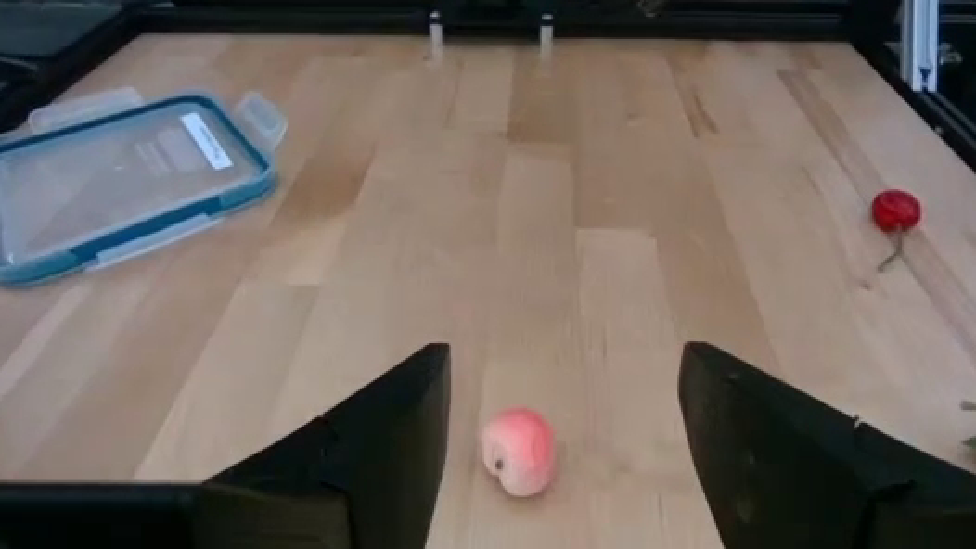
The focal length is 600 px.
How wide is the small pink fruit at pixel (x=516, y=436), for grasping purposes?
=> About 2.8 centimeters.
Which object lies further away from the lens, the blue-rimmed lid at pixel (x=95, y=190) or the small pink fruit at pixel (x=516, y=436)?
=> The blue-rimmed lid.
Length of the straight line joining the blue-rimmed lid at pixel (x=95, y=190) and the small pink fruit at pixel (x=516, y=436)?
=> About 33.4 centimeters.
